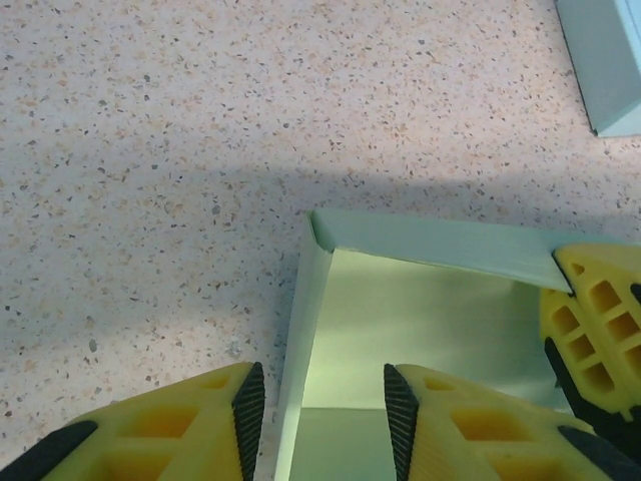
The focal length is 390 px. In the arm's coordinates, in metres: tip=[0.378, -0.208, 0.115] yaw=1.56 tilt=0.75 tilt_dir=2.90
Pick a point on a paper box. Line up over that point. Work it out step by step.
Paper box: at (421, 312)
Where the gripper would land: (282, 362)
Gap right in the picture ~ 0.066 m
Gap up in the picture ~ 0.025 m
Picture right, in the arm's axes = (cos(yaw), sin(yaw)) = (cos(1.56), sin(1.56)) = (0.011, 1.000)
Picture up, in the arm's axes = (-sin(yaw), cos(yaw)) = (-1.000, 0.011)
Move = gap right * picture right + gap up * picture up = 0.066 * (0.011, 1.000) + 0.025 * (-1.000, 0.011) = (-0.024, 0.066) m
Target = tip + move = (0.378, -0.208) + (-0.024, 0.066) = (0.354, -0.142) m
Length of the move = sqrt((-0.024)**2 + 0.066**2) = 0.070 m
Lined up before the move (within 0.02 m)? 0.070 >= 0.02, so no
